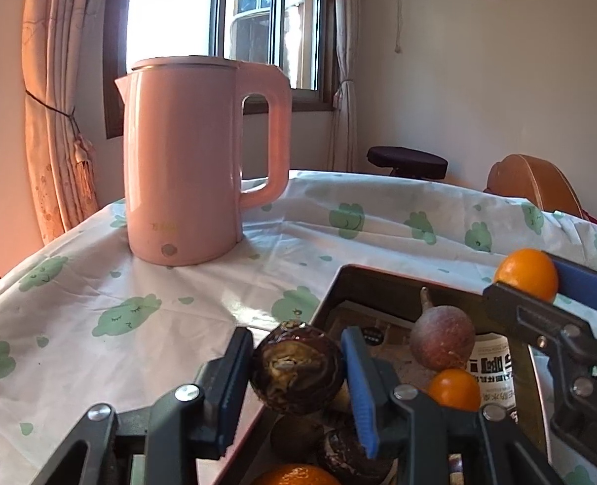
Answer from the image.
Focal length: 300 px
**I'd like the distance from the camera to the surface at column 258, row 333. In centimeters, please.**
21.5

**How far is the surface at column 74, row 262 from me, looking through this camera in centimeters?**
25.1

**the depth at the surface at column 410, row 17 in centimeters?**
183.5

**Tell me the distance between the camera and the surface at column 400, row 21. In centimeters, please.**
189.1

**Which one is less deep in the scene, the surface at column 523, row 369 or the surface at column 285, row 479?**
surface at column 285, row 479

